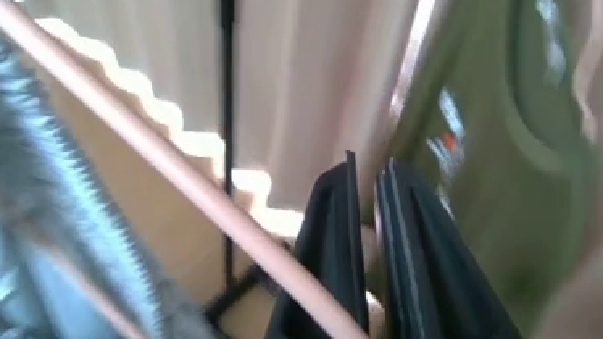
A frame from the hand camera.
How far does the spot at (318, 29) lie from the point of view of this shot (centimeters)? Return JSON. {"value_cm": 79.1}
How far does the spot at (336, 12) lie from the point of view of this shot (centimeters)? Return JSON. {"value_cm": 74.7}
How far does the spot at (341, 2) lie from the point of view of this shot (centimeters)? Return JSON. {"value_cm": 73.1}
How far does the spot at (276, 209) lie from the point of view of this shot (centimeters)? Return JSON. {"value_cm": 124.6}
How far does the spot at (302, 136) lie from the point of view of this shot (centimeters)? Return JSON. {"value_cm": 99.4}
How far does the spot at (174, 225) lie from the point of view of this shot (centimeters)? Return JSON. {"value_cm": 126.6}
